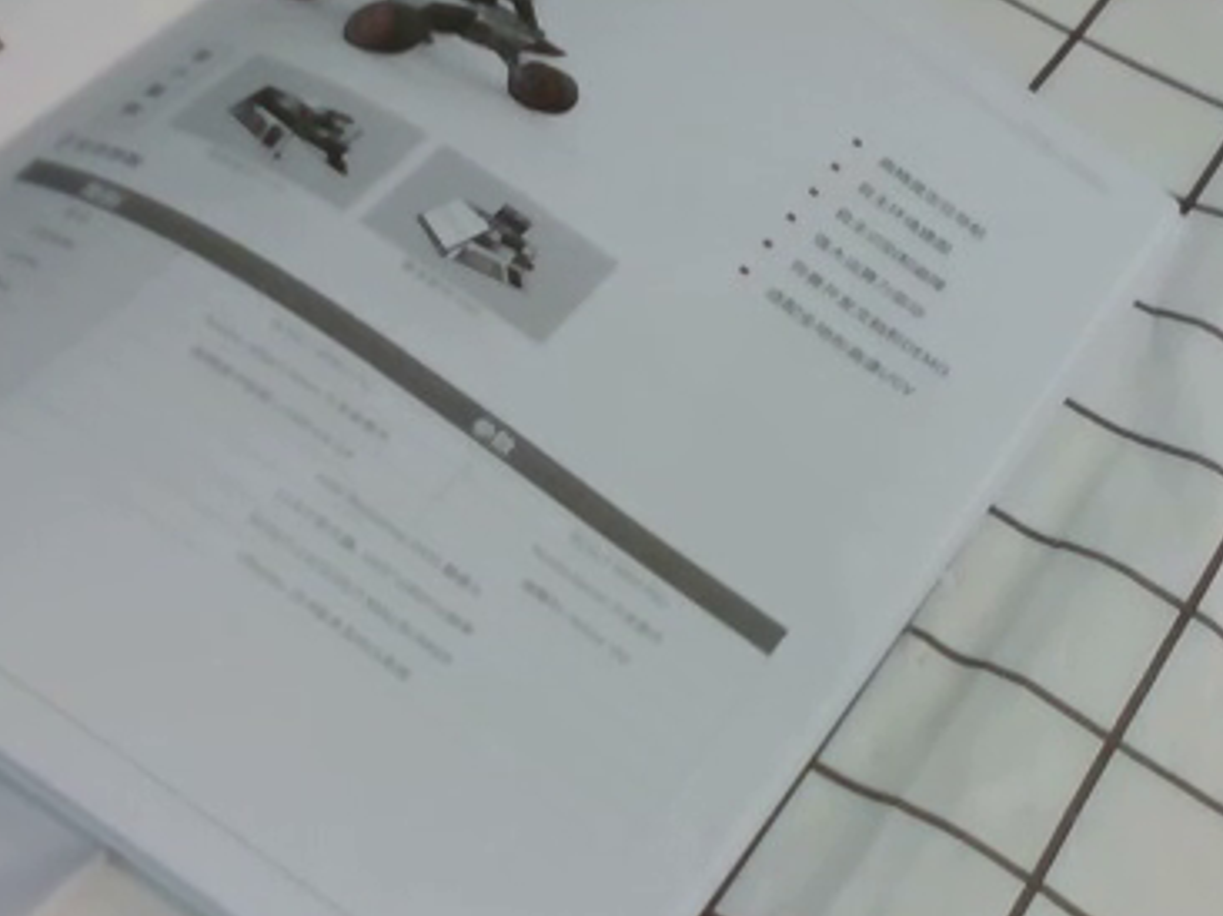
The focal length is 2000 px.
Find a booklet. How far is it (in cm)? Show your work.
Position in the image: (399, 456)
Endpoints: (52, 107), (860, 678)
Span in the image = sqrt((860 - 52)**2 + (678 - 107)**2) = 989 px
True span ~ 19.6 cm
Depth = focal length * true span / span in the image = 2000 * 19.6 / 989 = 39.6 cm
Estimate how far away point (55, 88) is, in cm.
40.3
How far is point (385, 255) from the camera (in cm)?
39.5
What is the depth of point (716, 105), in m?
0.440
